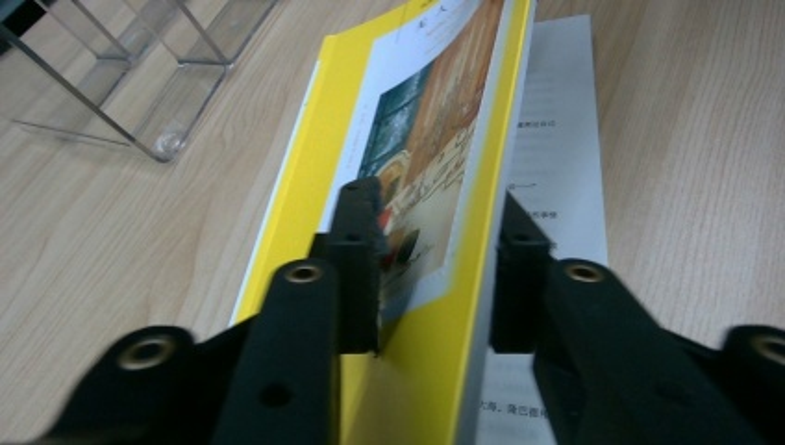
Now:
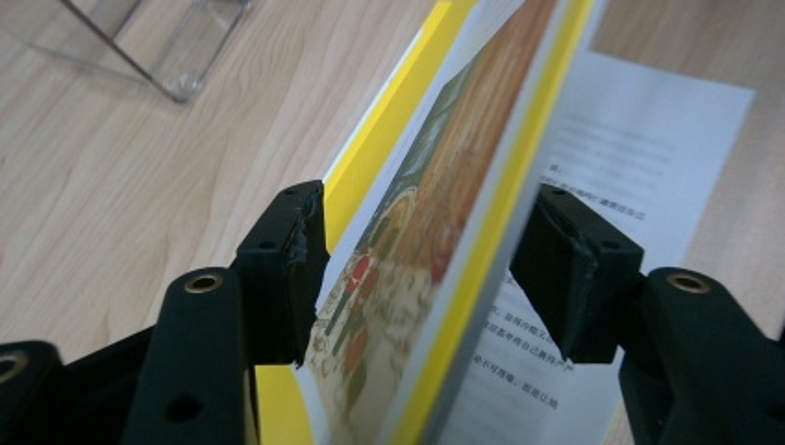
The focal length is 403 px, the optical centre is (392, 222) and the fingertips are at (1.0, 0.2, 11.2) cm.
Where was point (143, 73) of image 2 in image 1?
[128, 136]
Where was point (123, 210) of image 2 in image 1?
[101, 276]
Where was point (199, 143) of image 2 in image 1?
[182, 201]
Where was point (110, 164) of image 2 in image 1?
[89, 230]
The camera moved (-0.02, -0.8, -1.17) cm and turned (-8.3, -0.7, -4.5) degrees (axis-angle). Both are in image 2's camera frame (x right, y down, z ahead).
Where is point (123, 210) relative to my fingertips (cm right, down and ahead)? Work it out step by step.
In image 1: (101, 276)
Lens distortion: small
With the camera's turn undone = (101, 276) rotated by (8.3, 0.7, 4.5) degrees = (109, 195)
Parallax in y = 195 − 210 = -15 px
Pixels from centre = 195 − 222 = -27 px
Depth = (focal length × move down − pixels from centre × move ahead) / parallax = (403 × (-0.8) − (-27) × (-1.17)) / (-15) = (-322.4 − 31.59) / (-15) = -353.99 / (-15) = 23.6 cm
Right of the camera = (x − centre x) × depth / focal length = (123 − 392) × 23.6 / 403 = -15.8 cm
Down from the camera = (y − centre y) × depth / focal length = (210 − 222) × 23.6 / 403 = -0.7 cm
From the fingertips = (right, down, depth) − fingertips = (-15.8, -0.7, 23.6) − (1.0, 0.2, 11.2) = (-16.8, -0.9, 12.4) cm
Between the fingers? no
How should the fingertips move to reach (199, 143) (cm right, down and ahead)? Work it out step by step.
In image 1: (182, 201)
Lens distortion: small
With the camera's turn undone = (182, 201) rotated by (8.3, 0.7, 4.5) degrees = (188, 125)
Parallax in y = 125 − 143 = -18 px
Pixels from centre = 125 − 222 = -97 px
Depth = (focal length × move down − pixels from centre × move ahead) / parallax = (403 × (-0.8) − (-97) × (-1.17)) / (-18) = (-322.4 − 113.49) / (-18) = -435.89 / (-18) = 24.2 cm
Right of the camera = (x − centre x) × depth / focal length = (199 − 392) × 24.2 / 403 = -11.6 cm
Down from the camera = (y − centre y) × depth / focal length = (143 − 222) × 24.2 / 403 = -4.7 cm
From the fingertips = (right, down, depth) − fingertips = (-11.6, -4.7, 24.2) − (1.0, 0.2, 11.2) = (-12.6, -4.9, 13.0) cm
Between the fingers? no
